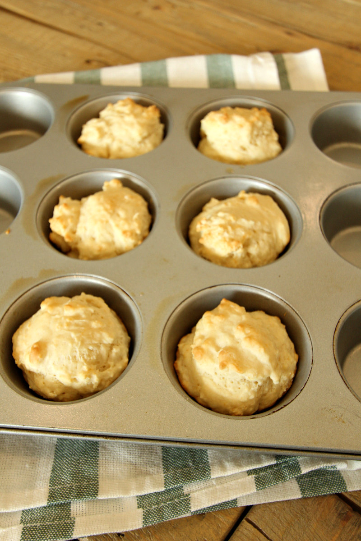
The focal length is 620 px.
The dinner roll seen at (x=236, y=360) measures 5.9 centimeters across.
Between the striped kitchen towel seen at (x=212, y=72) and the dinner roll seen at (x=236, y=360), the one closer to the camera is the dinner roll.
